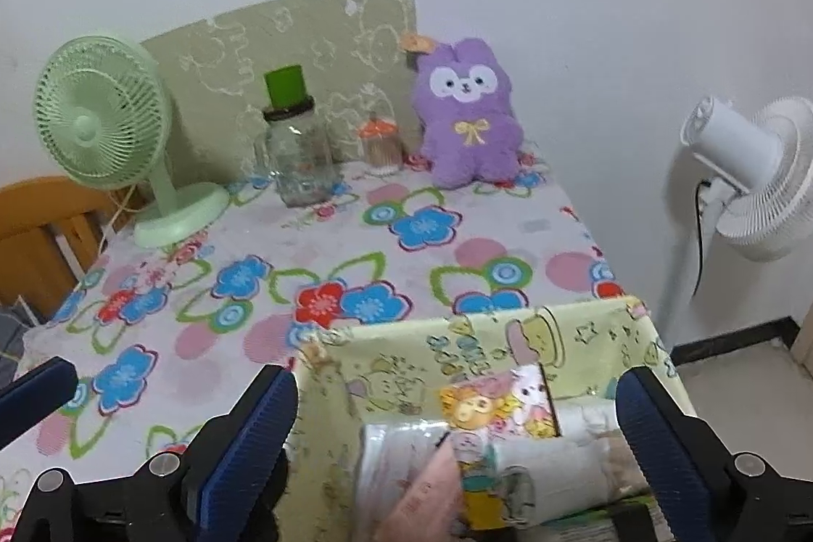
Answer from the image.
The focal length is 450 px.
Query: The purple plush bunny width in inches?
Result: Probably around 4.7 in.
Query: i need the depth for the pale green cartoon-print box
I need it in inches.
Result: Roughly 10.1 in from the viewpoint.
